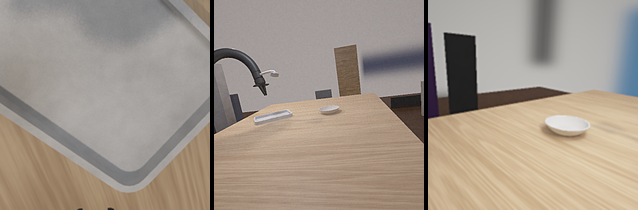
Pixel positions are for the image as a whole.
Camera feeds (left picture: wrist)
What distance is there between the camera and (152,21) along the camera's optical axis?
23.3 centimetres

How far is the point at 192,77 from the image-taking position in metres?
0.25

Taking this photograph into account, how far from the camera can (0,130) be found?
24.9 centimetres

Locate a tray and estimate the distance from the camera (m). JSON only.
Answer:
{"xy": [89, 75], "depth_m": 0.240}

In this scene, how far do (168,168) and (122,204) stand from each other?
2.21 inches

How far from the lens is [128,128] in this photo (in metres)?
0.26

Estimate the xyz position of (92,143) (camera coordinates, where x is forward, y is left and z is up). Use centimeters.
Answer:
(26.2, 1.1, -3.3)

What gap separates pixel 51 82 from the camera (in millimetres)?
238

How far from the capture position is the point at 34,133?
0.23 m

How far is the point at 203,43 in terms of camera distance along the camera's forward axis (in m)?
0.24

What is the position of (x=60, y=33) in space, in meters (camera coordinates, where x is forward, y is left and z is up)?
(0.226, 0.033, 0.053)

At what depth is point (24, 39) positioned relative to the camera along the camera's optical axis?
224 millimetres

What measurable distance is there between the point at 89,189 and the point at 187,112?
112mm
